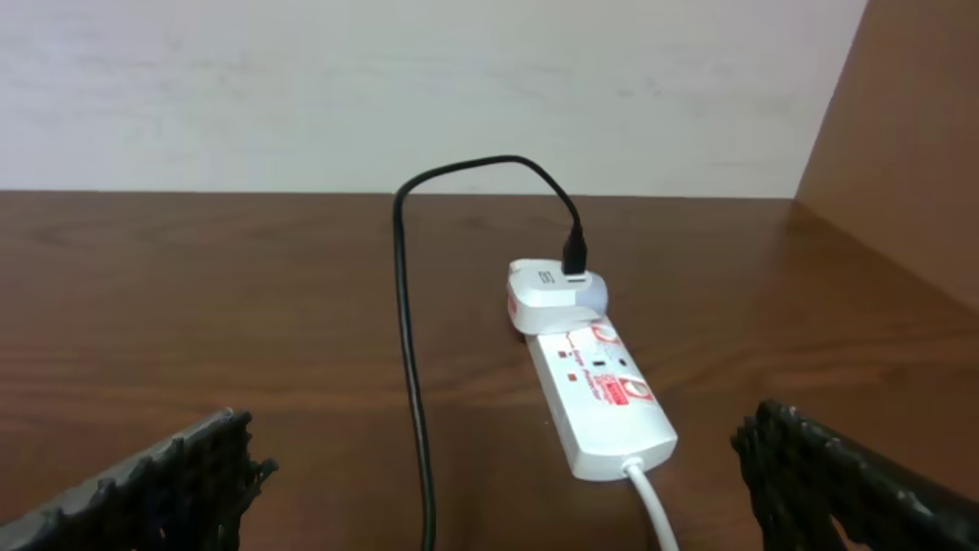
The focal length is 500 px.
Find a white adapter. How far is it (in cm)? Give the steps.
Position in the image: (556, 300)
Edge pixels: (508, 296), (606, 296)
Size in the image = 606 - 508 = 98 px
Physical size ≈ 7.0 cm
Depth = focal length · physical size / size in the image = 500 · 7.0 / 98 = 35.7 cm
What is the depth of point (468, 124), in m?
0.584
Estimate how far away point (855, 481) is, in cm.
6.6
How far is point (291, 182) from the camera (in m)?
0.586
